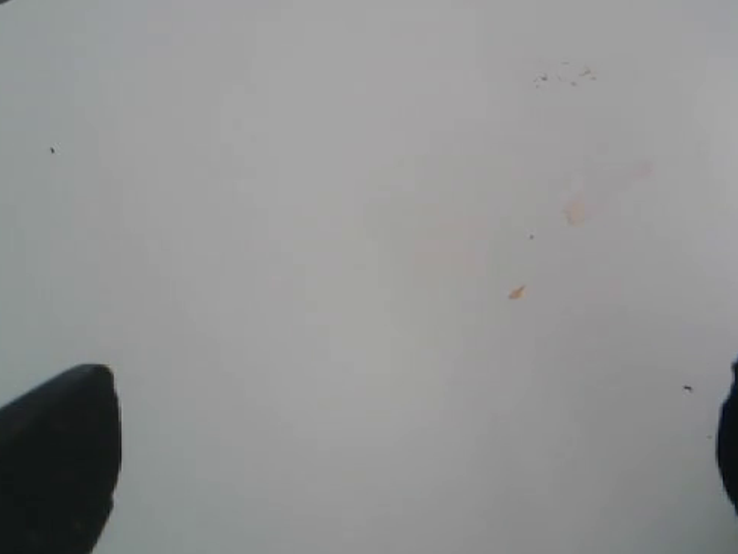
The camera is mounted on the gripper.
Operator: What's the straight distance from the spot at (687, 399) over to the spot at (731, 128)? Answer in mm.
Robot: 95 mm
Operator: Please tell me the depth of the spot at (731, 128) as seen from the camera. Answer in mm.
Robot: 234 mm
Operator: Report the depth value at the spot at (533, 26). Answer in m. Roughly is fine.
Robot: 0.28 m
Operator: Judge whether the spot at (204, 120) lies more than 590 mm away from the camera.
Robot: no
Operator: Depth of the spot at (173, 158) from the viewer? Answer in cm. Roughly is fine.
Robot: 29 cm
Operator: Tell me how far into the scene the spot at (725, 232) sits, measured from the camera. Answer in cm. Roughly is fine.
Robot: 22 cm
